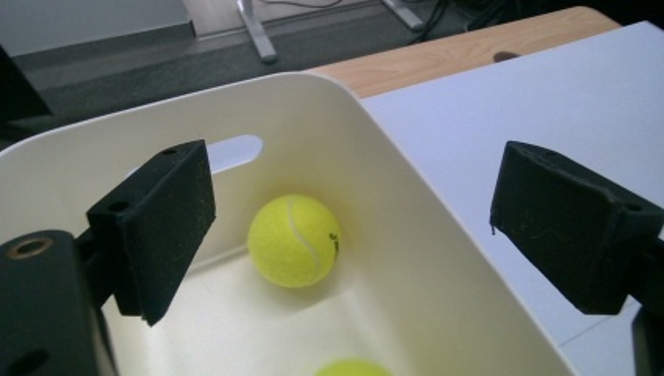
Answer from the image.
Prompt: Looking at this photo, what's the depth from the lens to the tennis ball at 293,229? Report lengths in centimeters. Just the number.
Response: 22.5

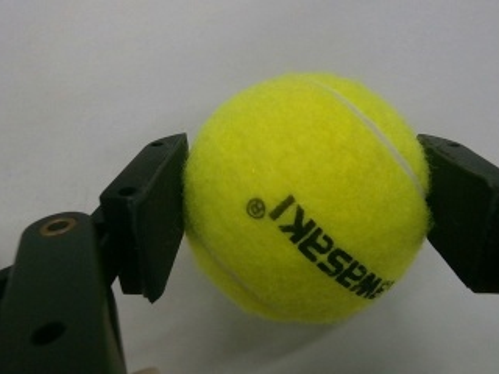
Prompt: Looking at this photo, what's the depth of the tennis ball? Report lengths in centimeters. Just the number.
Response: 7.8

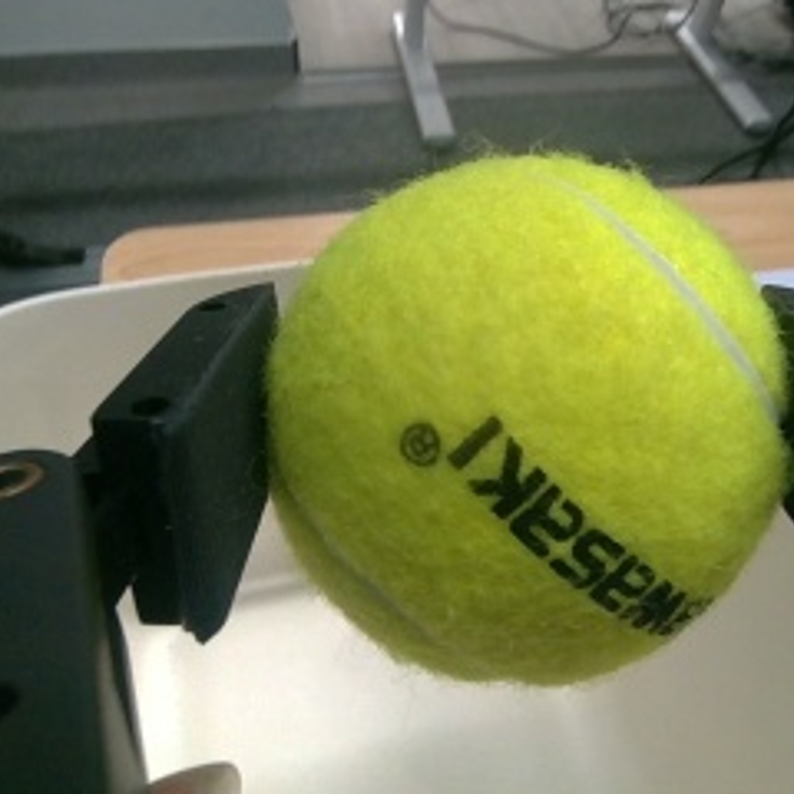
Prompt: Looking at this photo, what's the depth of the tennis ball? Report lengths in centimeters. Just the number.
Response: 8.1

